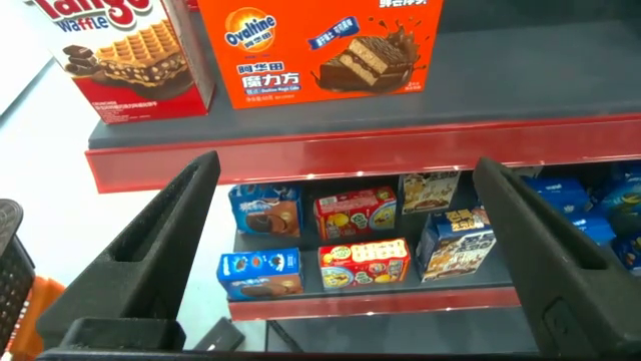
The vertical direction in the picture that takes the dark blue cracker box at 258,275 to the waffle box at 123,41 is up.
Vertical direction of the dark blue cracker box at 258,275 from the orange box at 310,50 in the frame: down
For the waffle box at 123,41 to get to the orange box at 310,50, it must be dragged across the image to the right.
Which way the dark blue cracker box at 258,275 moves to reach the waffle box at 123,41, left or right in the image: left.
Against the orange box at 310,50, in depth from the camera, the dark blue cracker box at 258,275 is farther.
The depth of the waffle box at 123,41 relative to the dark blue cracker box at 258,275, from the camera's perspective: closer.
